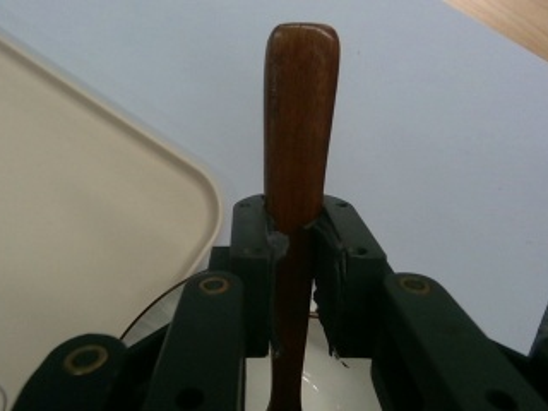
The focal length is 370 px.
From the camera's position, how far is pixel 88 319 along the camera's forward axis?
205 mm

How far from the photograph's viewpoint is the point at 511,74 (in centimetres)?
29.8

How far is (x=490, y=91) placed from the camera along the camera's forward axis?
0.954 feet

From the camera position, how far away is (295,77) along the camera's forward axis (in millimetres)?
79

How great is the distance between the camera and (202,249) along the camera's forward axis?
0.220 metres

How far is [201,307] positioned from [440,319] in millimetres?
41

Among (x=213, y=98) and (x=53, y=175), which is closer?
(x=53, y=175)

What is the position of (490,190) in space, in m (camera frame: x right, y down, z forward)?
(0.153, -0.010, 0.269)

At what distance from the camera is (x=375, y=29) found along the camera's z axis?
29.0cm

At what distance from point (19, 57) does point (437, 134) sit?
290 millimetres

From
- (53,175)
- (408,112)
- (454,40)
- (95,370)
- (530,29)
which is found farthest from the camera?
(530,29)

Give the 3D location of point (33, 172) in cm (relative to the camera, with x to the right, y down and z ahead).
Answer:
(-14.8, -2.1, 22.1)

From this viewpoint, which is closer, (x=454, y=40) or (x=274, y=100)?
(x=274, y=100)

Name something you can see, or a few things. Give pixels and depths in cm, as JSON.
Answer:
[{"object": "bowl", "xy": [324, 377], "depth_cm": 21.3}]

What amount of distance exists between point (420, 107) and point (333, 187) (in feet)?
0.312

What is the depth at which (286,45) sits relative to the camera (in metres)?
0.076

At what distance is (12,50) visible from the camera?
0.763 feet

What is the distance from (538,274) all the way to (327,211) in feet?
0.775
